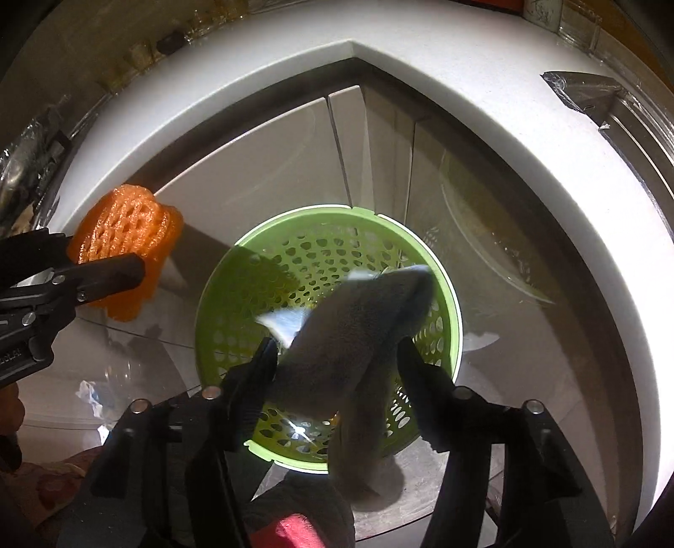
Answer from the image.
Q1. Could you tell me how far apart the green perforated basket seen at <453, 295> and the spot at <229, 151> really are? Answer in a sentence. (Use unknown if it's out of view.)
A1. The segment joining the green perforated basket seen at <453, 295> and the spot at <229, 151> has a length of 24.5 centimeters.

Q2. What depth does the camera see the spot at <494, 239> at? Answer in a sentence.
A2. The z-distance from the camera to the spot at <494, 239> is 15.9 centimeters.

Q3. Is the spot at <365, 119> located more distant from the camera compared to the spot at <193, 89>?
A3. yes

